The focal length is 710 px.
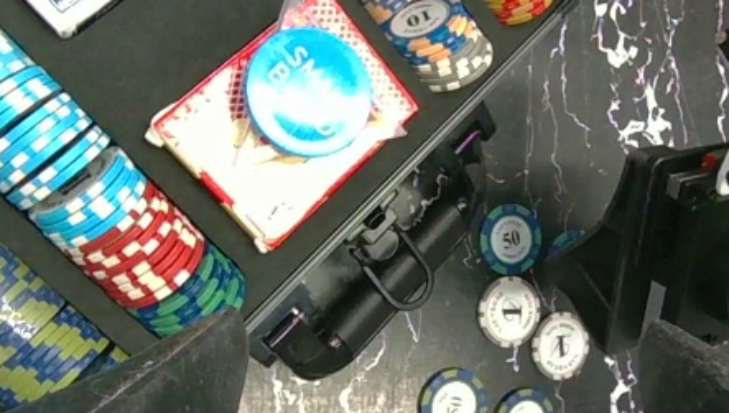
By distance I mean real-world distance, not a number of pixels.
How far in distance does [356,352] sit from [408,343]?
0.123 ft

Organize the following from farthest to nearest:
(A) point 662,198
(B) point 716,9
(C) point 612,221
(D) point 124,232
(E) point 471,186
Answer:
(B) point 716,9
(E) point 471,186
(C) point 612,221
(A) point 662,198
(D) point 124,232

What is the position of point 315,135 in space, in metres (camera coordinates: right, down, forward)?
(-0.018, -0.027, 0.279)

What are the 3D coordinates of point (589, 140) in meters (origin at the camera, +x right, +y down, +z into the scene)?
(0.136, -0.040, 0.419)

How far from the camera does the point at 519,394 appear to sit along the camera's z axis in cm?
39.4

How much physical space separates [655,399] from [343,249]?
234 mm

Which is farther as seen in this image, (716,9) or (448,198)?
(716,9)

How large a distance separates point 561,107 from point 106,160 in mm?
256

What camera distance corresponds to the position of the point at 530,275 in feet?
1.317

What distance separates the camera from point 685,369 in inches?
4.37

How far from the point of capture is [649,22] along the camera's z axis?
17.21 inches

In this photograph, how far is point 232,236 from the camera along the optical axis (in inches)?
11.44

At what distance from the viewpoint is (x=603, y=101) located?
0.423m

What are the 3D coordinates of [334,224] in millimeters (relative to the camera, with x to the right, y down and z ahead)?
(-12, 8, 307)

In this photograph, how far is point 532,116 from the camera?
0.404 m

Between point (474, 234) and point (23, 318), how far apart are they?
224mm

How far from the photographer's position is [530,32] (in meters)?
0.345

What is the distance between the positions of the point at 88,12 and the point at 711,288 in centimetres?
26.5

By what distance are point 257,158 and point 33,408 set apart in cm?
19.3

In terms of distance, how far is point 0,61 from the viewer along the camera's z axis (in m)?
0.252

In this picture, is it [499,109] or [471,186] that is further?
[499,109]

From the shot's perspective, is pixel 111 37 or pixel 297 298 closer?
pixel 111 37

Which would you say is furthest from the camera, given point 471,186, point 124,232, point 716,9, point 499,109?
point 716,9
